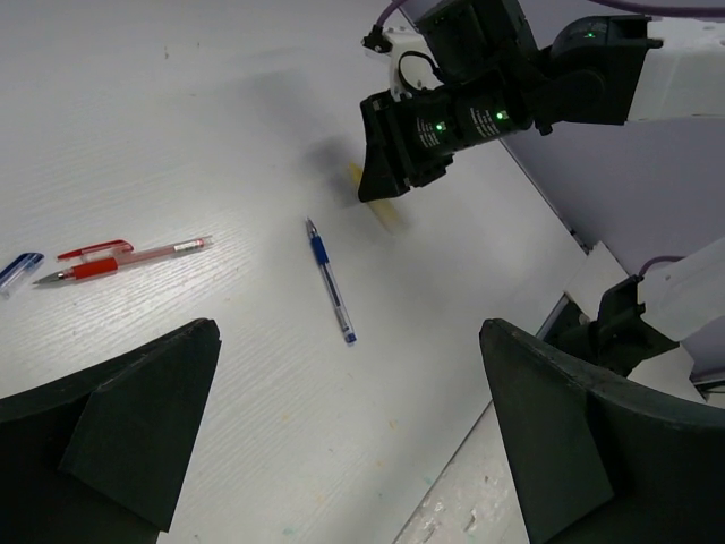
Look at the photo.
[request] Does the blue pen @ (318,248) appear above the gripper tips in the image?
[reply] yes
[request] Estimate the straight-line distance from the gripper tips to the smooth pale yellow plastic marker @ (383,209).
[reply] 39.6 cm
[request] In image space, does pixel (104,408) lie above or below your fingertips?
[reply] below
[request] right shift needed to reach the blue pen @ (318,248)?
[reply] no
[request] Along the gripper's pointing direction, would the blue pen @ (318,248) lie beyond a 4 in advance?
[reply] yes
